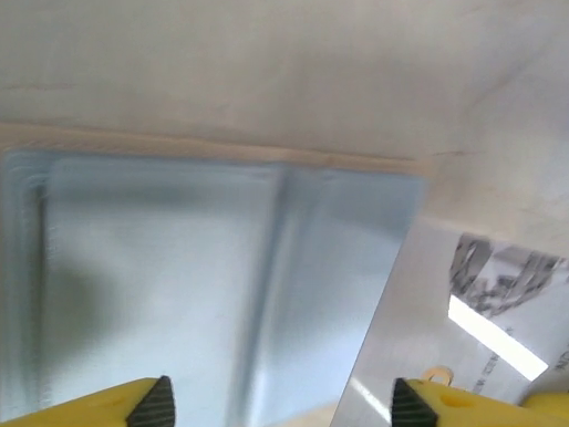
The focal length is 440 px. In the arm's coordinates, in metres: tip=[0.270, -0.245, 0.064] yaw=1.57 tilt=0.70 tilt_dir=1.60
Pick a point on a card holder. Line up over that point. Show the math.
Card holder: at (164, 292)
Where the gripper would land: (176, 307)
Error right in the picture ≈ -0.003 m
Error up in the picture ≈ 0.006 m
Picture right, in the arm's axes = (cos(yaw), sin(yaw)) = (cos(1.57), sin(1.57)) = (0.001, 1.000)
Picture up, in the arm's axes = (-sin(yaw), cos(yaw)) = (-1.000, 0.001)
Move = error right × picture right + error up × picture up = -0.003 × (0.001, 1.000) + 0.006 × (-1.000, 0.001) = (-0.006, -0.003) m
New position = tip + move = (0.270, -0.245) + (-0.006, -0.003) = (0.264, -0.248) m
Length of the move = √((-0.006)² + (-0.003)²) = 0.007 m
Already lined up (within 0.02 m)? 0.007 < 0.02, so yes
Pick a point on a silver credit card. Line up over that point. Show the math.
Silver credit card: at (463, 346)
Where the gripper would land: (176, 307)
Error right in the picture ≈ 0.046 m
Error up in the picture ≈ 0.000 m
Picture right, in the arm's axes = (cos(yaw), sin(yaw)) = (cos(1.57), sin(1.57)) = (0.001, 1.000)
Picture up, in the arm's axes = (-sin(yaw), cos(yaw)) = (-1.000, 0.001)
Move = error right × picture right + error up × picture up = 0.046 × (0.001, 1.000) + 0.000 × (-1.000, 0.001) = (0.000, 0.046) m
New position = tip + move = (0.270, -0.245) + (0.000, 0.046) = (0.270, -0.199) m
Length of the move = √(0.000² + 0.046²) = 0.046 m
Already lined up (within 0.02 m)? 0.046 ≥ 0.02, so no
